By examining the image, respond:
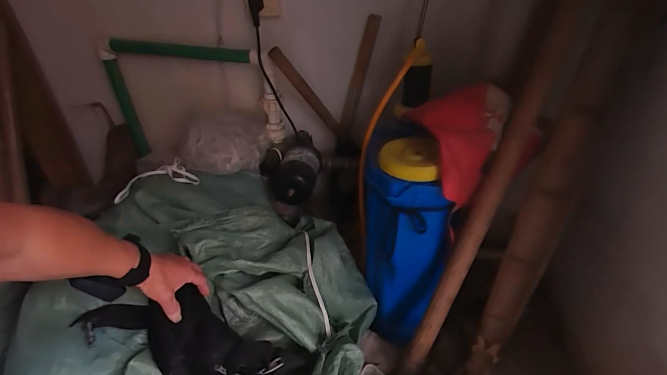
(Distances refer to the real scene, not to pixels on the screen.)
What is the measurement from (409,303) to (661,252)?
451mm

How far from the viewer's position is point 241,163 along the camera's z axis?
841 millimetres

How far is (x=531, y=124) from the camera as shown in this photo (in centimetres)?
52.1

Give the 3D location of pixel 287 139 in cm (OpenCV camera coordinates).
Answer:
(-13.2, -13.7, 97.4)

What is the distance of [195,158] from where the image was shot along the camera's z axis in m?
0.848

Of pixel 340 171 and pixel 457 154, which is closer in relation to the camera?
pixel 457 154

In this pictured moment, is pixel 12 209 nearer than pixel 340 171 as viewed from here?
Yes

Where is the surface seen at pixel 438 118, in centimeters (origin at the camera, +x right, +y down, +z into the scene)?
(16.5, -10.8, 53.9)

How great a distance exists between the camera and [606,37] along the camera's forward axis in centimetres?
50.8

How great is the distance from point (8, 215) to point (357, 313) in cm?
58.1

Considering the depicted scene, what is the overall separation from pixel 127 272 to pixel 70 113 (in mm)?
896

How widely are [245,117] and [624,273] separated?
92.0 centimetres

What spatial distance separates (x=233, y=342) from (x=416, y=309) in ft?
1.199

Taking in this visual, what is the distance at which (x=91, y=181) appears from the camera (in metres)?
1.125

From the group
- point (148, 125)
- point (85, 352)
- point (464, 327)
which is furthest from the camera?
point (148, 125)

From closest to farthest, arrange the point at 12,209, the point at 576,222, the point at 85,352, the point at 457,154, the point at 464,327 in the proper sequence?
the point at 12,209 < the point at 457,154 < the point at 85,352 < the point at 576,222 < the point at 464,327

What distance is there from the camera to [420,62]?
698 mm

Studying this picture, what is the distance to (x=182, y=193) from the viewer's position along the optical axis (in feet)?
2.536

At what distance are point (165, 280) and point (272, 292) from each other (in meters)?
0.186

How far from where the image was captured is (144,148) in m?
1.086

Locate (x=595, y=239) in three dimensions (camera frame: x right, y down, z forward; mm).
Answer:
(505, 100, 660)

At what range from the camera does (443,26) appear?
852mm

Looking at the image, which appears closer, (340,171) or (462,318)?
(462,318)
